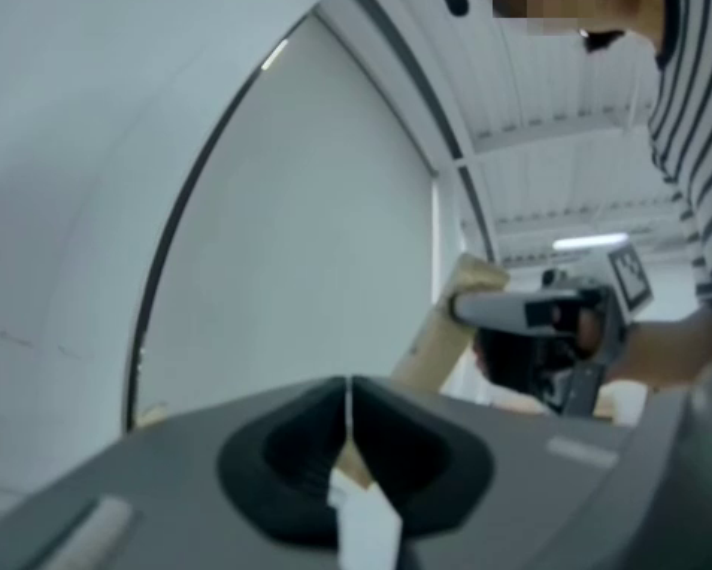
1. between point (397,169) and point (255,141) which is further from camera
point (397,169)
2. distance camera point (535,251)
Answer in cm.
349.3 cm
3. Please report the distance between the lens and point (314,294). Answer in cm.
62.5 cm
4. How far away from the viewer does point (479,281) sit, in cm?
17.3 cm
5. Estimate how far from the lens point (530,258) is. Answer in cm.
378.4 cm
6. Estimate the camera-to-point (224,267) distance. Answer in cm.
42.3 cm
